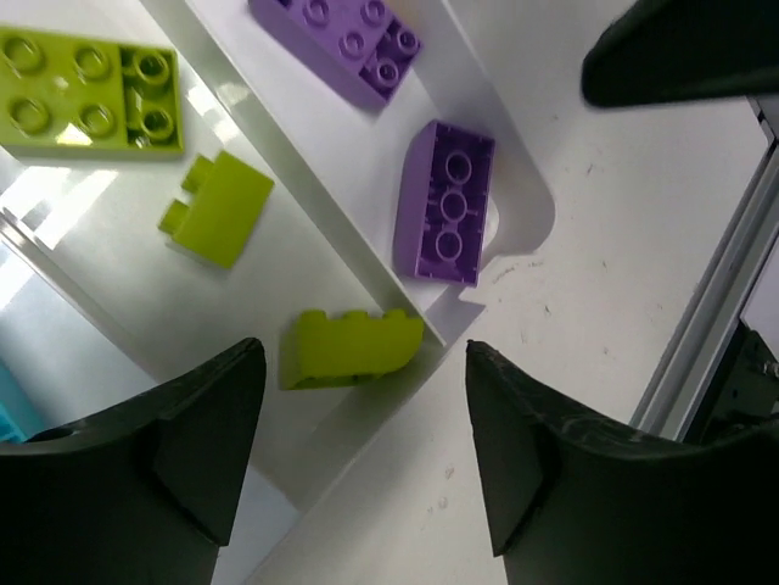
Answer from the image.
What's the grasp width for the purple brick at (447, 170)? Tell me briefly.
To fit around the purple brick at (447, 170), the fingers should spread 1.4 in.
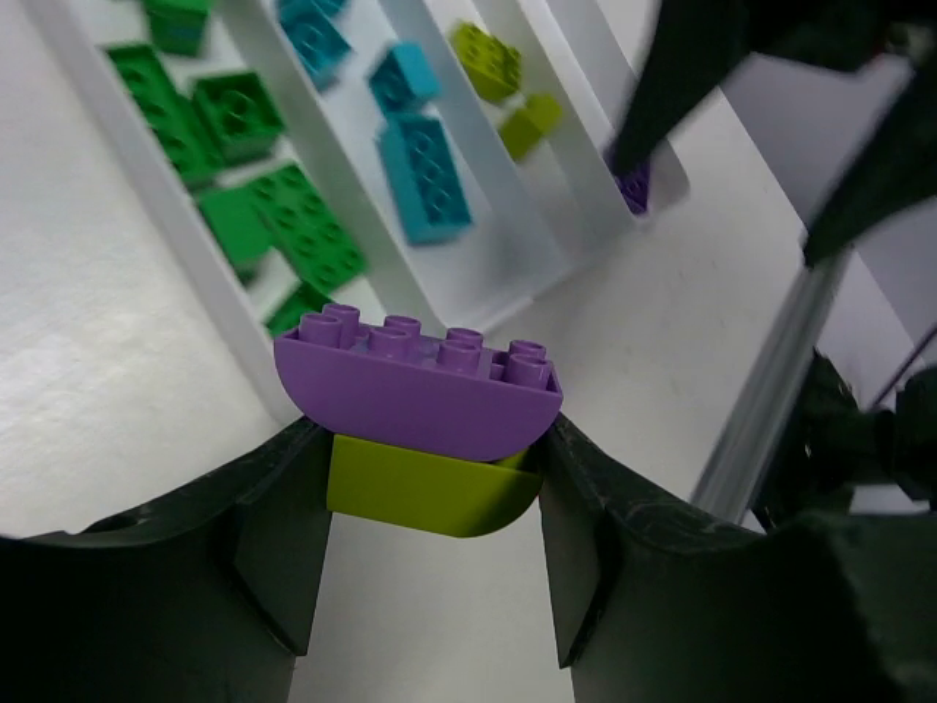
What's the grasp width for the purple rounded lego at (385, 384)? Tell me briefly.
To fit around the purple rounded lego at (385, 384), the fingers should spread 1.1 in.
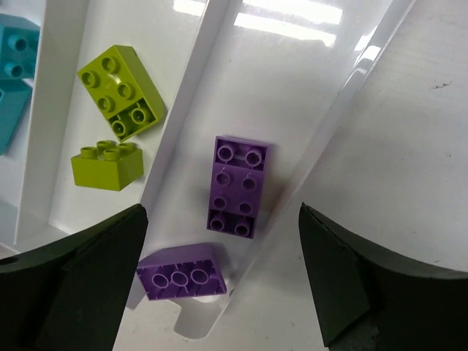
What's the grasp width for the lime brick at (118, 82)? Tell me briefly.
To fit around the lime brick at (118, 82), the fingers should spread 1.4 in.
